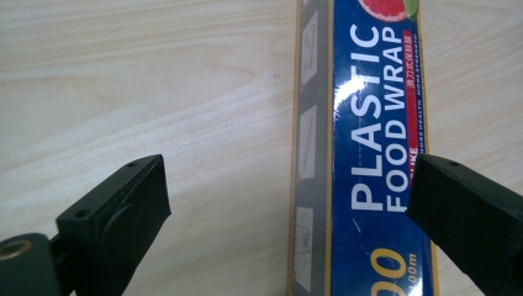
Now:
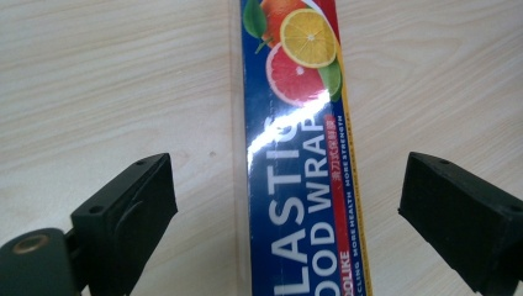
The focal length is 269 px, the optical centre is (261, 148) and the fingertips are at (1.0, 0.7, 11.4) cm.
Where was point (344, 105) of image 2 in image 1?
[418, 27]
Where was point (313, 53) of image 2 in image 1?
out of view
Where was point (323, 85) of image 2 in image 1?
[404, 6]
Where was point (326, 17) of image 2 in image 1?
out of view
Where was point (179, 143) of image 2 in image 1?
[247, 61]
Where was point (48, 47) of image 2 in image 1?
out of view
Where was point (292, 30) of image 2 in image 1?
out of view
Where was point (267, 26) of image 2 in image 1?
out of view
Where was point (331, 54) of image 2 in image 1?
out of view
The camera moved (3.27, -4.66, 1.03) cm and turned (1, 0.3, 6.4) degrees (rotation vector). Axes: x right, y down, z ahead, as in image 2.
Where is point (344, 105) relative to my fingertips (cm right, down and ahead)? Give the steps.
Same point in image 1: (418, 27)
Lens distortion: small
With the camera's turn undone = (418, 27) rotated by (-1, -0.3, -6.4) degrees = (401, 17)
Parallax in y = 17 − 105 = -88 px
Pixels from centre = 17 − 148 = -131 px
Depth = (focal length × move down − pixels from centre × move ahead) / parallax = (269 × (-4.66) − (-131) × 1.03) / (-88) = (-1253.54 − (-134.93)) / (-88) = -1118.61 / (-88) = 12.7 cm
Right of the camera = (x − centre x) × depth / focal length = (344 − 261) × 12.7 / 269 = 3.9 cm
Down from the camera = (y − centre y) × depth / focal length = (105 − 148) × 12.7 / 269 = -2.0 cm
Offset = (right, down, depth) − fingertips = (3.9, -2.0, 12.7) − (1.0, 0.7, 11.4) = (2.9, -2.7, 1.3) cm
Would closing now pinch that exact spot? no
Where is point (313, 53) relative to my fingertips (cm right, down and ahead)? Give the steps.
Same point in image 1: out of view, so can't triangulate
Depth ≈ 12.4 cm
Right of the camera = (x − centre x) × depth / focal length = (313 − 261) × 12.4 / 269 = 2.4 cm
Down from the camera = (y − centre y) × depth / focal length = (53 − 148) × 12.4 / 269 = -4.4 cm
Offset = (right, down, depth) − fingertips = (2.4, -4.4, 12.4) − (1.0, 0.7, 11.4) = (1.4, -5.1, 1.0) cm
Would closing now pinch that exact spot? no
